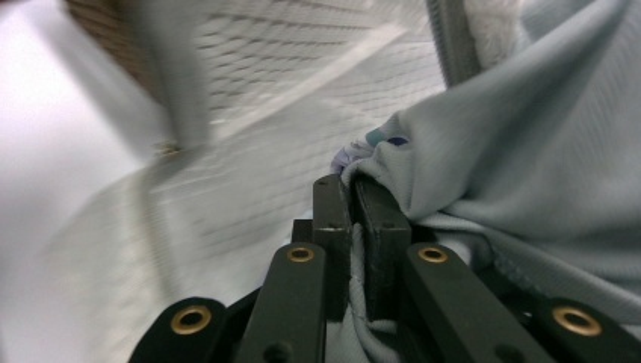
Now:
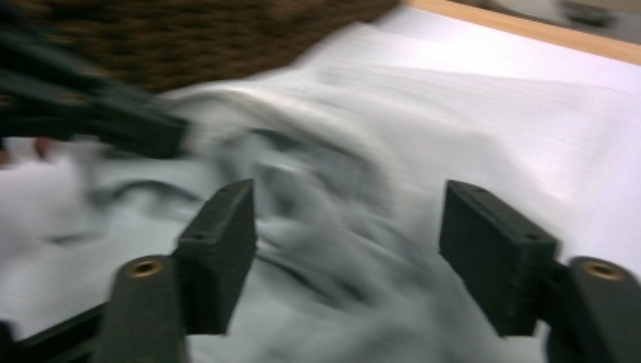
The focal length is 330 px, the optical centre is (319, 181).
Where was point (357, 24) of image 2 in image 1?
out of view
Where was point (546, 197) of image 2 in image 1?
out of view
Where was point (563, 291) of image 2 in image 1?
on the gripper
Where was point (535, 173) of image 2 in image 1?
out of view
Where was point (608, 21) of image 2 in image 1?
out of view
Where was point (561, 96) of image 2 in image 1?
out of view
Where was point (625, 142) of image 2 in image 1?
out of view
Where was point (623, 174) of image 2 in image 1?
out of view
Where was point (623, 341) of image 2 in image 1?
on the gripper
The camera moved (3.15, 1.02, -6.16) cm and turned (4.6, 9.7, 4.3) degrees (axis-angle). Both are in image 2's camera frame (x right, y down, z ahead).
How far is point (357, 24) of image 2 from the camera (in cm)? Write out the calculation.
Match in image 1: out of view, so can't triangulate
Depth by eye ≈ 36.2 cm
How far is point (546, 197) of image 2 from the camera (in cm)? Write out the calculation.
Match in image 1: out of view, so can't triangulate
Depth by eye ≈ 21.6 cm
